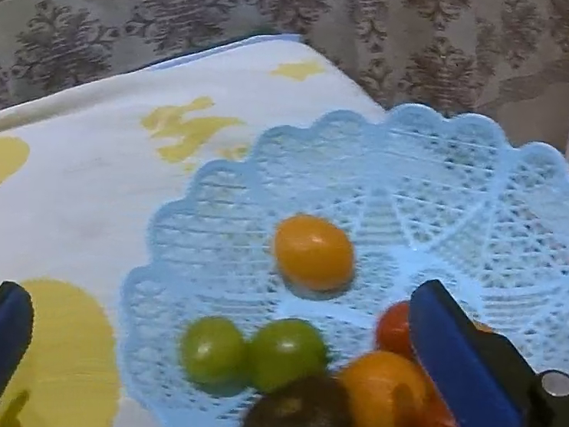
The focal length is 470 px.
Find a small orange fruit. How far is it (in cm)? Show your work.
Pixel: (313, 253)
Edges: (273, 245), (353, 262)
Size in pixels = sqrt((353 - 273)^2 + (262 - 245)^2) = 82 px
Actual size: about 4.0 cm
Distance from the camera = focal length * actual size / size in pixels = 470 * 4.0 / 82 = 22.9 cm
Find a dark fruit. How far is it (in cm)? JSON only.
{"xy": [296, 425], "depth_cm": 13.2}
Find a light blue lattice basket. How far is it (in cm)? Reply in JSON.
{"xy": [432, 197], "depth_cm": 24.0}
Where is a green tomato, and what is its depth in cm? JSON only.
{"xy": [287, 349], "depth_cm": 17.5}
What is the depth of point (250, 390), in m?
0.182
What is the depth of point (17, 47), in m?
0.558
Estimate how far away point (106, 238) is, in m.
0.312
